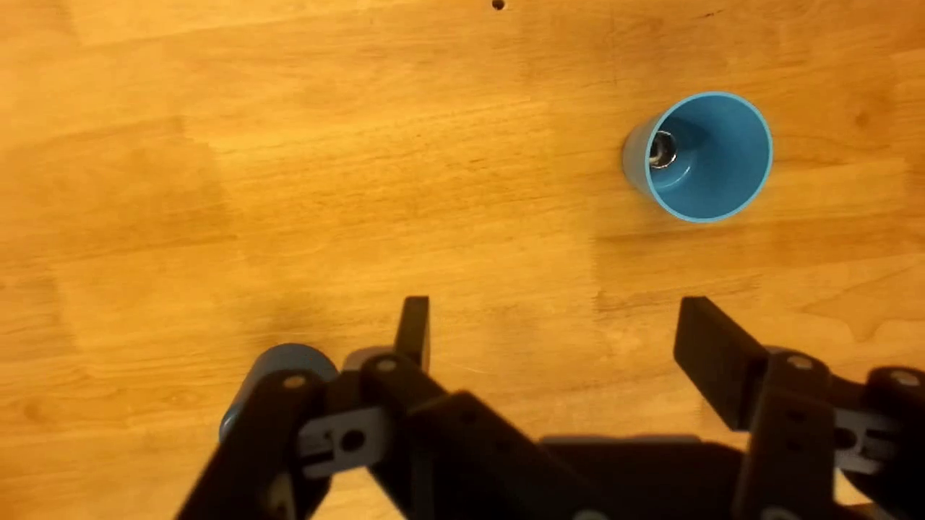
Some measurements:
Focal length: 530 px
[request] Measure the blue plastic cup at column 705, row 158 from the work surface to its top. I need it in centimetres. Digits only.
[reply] 8
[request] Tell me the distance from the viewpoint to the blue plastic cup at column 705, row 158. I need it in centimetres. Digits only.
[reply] 39
